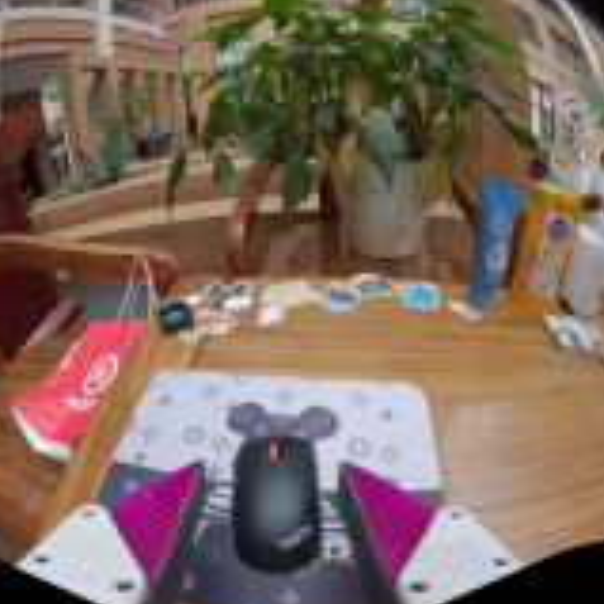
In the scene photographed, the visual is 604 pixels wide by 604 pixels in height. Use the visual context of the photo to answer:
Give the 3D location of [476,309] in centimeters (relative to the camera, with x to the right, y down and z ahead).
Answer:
(22.5, 0.3, 38.6)

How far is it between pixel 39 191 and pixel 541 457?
6.17 metres

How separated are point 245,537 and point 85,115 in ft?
18.39

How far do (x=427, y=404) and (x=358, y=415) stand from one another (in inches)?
2.47

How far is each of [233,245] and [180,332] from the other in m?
0.37

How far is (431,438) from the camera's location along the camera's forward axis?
0.23 metres

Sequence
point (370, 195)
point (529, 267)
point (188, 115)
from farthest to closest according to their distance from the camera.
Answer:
point (188, 115) > point (370, 195) > point (529, 267)

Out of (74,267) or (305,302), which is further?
(74,267)

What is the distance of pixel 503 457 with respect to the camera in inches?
8.31

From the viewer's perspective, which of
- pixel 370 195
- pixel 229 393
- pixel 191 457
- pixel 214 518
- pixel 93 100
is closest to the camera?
pixel 214 518

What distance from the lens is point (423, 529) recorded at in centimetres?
8.8

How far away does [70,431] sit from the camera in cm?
34.9

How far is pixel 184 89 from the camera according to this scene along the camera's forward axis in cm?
510.4

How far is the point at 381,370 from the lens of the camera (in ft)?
1.00

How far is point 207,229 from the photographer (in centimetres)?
144.4

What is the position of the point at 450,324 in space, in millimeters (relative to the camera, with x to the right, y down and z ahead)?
(173, 22, 360)

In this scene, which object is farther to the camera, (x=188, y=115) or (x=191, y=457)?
(x=188, y=115)

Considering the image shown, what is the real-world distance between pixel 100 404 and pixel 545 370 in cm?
47.0

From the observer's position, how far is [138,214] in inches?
64.88

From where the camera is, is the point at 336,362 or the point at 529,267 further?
the point at 529,267

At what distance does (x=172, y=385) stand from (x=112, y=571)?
24.5 cm

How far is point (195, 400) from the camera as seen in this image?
27.2cm

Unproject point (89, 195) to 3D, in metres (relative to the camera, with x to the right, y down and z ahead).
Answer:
(-1.357, -0.753, 1.775)
